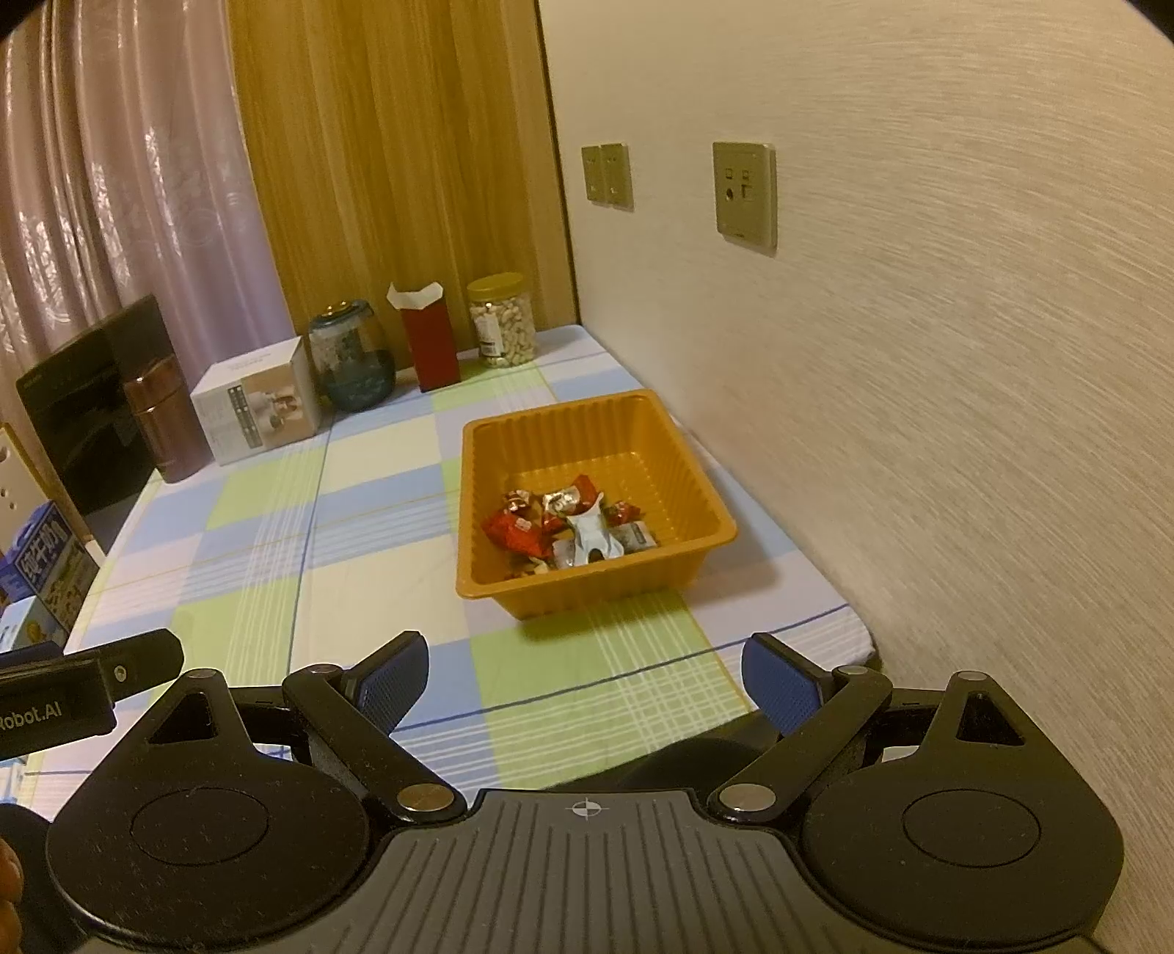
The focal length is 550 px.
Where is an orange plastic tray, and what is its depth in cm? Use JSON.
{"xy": [625, 442], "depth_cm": 61.0}
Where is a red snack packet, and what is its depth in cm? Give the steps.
Position in the image: (511, 531)
Edge pixels: (485, 521), (551, 547)
Apparent span = √((551 - 485)² + (547 - 521)²) = 71 px
Physical span ≈ 6.3 cm
Distance from the camera = focal length × physical span / apparent span = 550 × 6.3 / 71 = 48.8 cm
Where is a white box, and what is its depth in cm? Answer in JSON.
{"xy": [254, 402], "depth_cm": 71.4}
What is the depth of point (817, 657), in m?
0.372
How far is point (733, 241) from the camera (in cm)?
42.4
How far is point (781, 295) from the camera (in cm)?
38.7
